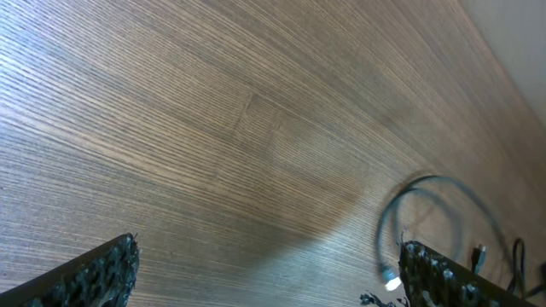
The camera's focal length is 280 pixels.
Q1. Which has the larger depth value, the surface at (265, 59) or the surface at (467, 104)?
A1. The surface at (467, 104).

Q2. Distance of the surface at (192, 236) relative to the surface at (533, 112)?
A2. Roughly 695 millimetres.

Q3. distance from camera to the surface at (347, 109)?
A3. Roughly 303 millimetres.

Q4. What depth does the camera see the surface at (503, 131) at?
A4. Roughly 494 millimetres.

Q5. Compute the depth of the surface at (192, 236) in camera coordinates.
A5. Roughly 227 millimetres.

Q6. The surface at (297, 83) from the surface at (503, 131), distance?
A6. Roughly 454 millimetres.

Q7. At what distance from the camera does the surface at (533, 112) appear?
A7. Roughly 555 millimetres.

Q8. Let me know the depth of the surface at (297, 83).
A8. Roughly 268 millimetres.

